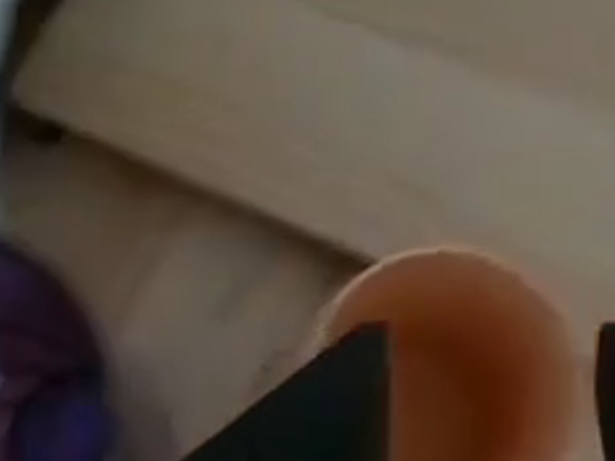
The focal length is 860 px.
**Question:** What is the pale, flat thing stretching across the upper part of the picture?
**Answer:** A wooden board

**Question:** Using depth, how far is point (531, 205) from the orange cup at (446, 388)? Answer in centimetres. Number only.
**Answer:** 8.4

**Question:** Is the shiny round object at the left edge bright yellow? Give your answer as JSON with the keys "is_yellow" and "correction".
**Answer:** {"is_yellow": false, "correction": "The shiny round object at the left edge is dark purple, not bright yellow."}

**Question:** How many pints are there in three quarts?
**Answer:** Six pints

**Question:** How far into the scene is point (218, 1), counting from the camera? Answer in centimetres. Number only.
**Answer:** 37.0

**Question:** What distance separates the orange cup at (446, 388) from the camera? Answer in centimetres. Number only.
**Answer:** 30.5

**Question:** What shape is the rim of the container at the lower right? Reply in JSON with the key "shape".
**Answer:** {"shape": "round"}

